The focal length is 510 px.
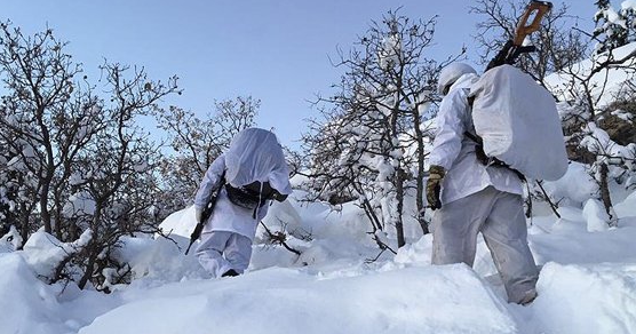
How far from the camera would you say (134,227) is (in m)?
6.40

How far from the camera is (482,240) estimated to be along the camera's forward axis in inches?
166

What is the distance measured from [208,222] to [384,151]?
15.0ft

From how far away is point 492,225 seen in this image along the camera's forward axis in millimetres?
2876

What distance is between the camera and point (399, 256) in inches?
177

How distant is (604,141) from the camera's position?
7.61 meters

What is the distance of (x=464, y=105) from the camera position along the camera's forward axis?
9.73ft

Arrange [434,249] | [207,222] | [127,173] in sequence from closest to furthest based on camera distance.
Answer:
[434,249] → [207,222] → [127,173]

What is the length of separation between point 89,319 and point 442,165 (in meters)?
2.01

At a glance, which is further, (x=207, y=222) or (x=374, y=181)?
(x=374, y=181)

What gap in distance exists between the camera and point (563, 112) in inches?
361

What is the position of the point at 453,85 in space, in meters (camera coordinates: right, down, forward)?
(0.85, -0.51, 3.18)

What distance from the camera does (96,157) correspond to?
8.07 metres

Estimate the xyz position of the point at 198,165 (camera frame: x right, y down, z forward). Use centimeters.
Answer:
(-410, -6, 1730)

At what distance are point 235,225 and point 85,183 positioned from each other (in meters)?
3.97

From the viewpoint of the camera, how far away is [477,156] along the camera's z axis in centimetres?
291

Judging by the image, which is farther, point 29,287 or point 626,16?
point 626,16

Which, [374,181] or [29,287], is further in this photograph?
[374,181]

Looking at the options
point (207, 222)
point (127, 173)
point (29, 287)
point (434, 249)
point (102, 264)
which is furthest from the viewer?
point (127, 173)

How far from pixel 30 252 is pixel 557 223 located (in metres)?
5.01

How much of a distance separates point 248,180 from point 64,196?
583 cm

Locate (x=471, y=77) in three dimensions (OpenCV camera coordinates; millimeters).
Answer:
(949, -554, 3145)

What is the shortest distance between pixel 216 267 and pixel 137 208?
107 inches
